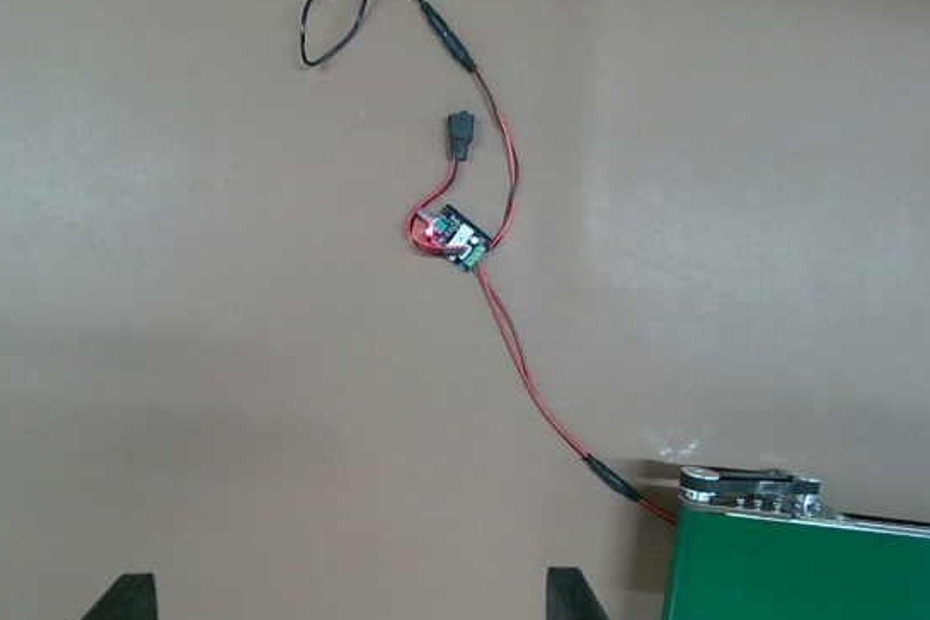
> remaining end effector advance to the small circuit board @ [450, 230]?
39.1 centimeters
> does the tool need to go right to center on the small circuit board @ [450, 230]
yes
